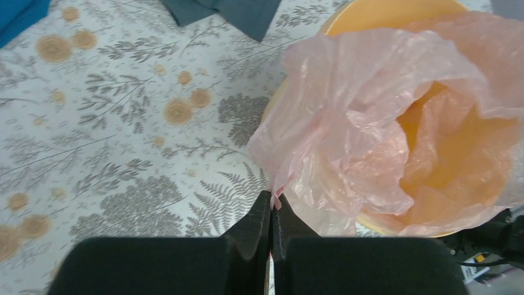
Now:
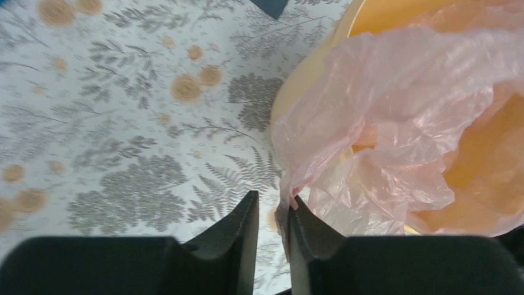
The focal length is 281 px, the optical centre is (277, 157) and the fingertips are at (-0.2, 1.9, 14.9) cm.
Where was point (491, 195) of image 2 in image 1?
[468, 193]
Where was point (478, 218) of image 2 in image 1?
[454, 215]
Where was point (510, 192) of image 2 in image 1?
[486, 190]
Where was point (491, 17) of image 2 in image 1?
[441, 30]
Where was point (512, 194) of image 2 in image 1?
[488, 192]
